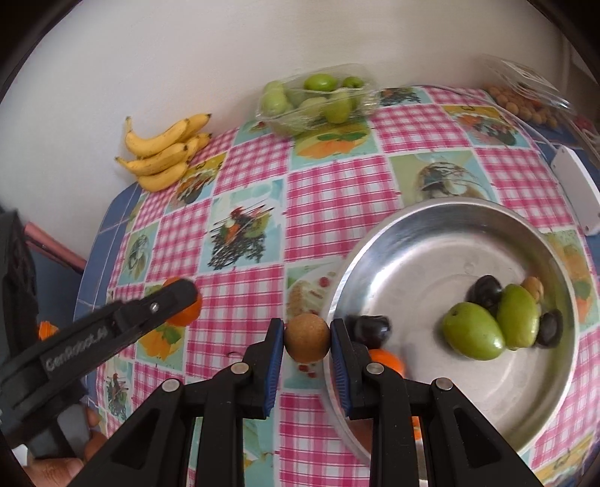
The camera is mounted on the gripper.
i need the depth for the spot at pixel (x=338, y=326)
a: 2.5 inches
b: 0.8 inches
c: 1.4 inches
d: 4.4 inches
d
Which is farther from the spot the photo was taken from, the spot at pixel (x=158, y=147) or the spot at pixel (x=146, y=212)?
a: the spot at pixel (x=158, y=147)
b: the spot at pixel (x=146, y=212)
b
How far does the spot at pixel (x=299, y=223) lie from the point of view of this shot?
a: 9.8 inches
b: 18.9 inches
a
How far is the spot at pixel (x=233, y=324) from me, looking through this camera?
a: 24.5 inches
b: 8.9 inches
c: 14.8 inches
b
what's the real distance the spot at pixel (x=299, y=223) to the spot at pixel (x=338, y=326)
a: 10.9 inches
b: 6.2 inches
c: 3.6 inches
b
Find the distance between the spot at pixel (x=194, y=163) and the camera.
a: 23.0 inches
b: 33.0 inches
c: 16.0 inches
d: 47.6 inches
c
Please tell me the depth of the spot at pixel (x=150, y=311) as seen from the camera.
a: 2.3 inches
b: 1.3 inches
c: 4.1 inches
c
